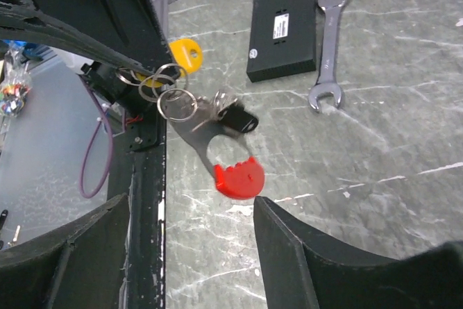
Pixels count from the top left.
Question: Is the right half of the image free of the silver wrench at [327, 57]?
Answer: No

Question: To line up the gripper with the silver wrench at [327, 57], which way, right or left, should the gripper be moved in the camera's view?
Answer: Right

